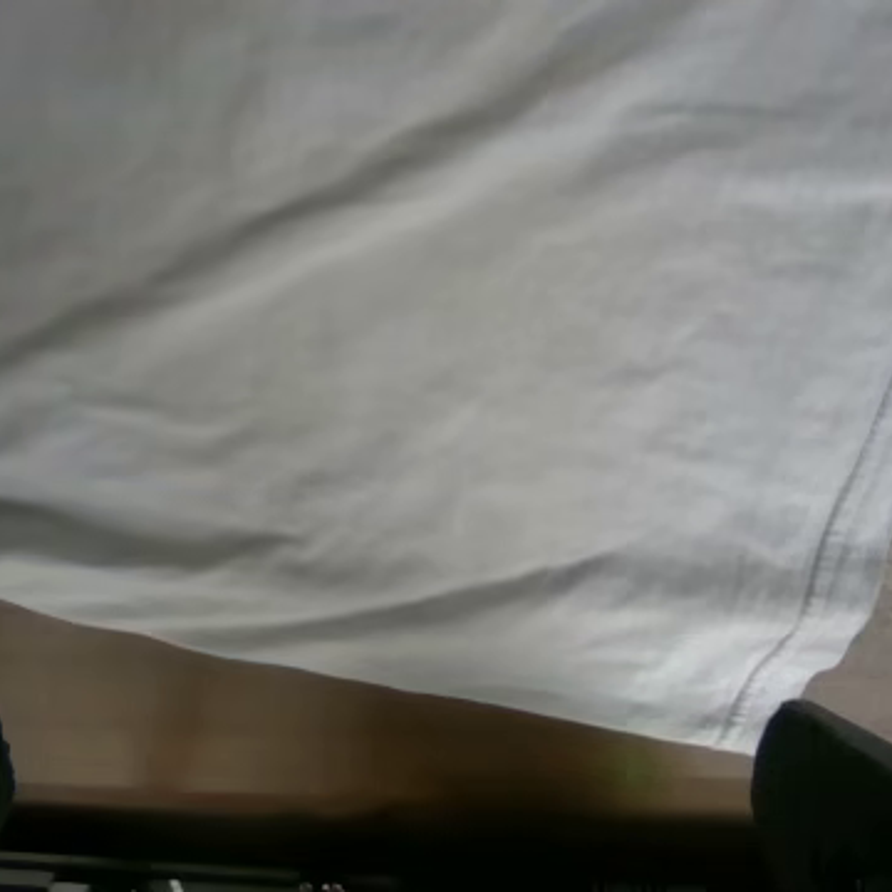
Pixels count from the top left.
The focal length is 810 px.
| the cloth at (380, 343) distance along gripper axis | 167 mm |
